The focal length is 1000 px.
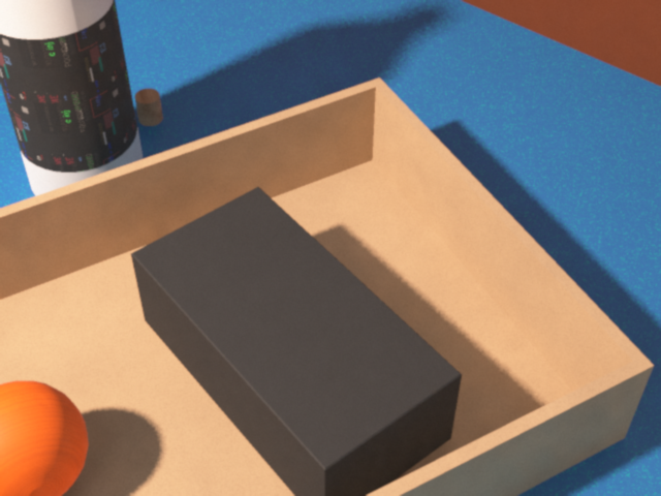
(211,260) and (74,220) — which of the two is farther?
(74,220)

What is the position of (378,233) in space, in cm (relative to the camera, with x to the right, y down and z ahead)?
(3.5, -1.1, 73.1)

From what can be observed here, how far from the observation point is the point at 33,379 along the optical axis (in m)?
0.641

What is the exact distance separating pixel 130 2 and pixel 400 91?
0.920 feet

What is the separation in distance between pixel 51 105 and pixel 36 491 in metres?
0.266

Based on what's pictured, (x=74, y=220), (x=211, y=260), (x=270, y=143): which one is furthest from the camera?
(x=270, y=143)

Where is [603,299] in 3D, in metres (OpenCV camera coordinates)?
(0.190, 0.035, 0.693)

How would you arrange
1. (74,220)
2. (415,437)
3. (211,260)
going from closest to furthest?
(415,437) → (211,260) → (74,220)

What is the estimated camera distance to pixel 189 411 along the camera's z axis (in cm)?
62.5

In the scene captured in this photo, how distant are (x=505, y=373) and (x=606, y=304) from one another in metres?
0.099

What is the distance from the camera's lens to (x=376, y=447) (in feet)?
1.792

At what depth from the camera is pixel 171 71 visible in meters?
0.867

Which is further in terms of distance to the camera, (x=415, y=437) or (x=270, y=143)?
(x=270, y=143)

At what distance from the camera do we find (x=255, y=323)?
58.6 centimetres

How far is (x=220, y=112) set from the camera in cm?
83.0

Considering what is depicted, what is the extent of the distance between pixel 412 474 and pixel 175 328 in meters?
0.189

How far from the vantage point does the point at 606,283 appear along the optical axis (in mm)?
703

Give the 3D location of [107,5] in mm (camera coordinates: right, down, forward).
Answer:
(-146, -159, 657)

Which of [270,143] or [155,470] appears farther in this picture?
[270,143]

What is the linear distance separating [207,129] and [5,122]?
0.166 metres

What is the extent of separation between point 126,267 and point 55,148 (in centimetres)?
9.7

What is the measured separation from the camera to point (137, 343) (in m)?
0.661

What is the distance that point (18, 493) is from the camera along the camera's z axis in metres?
0.538
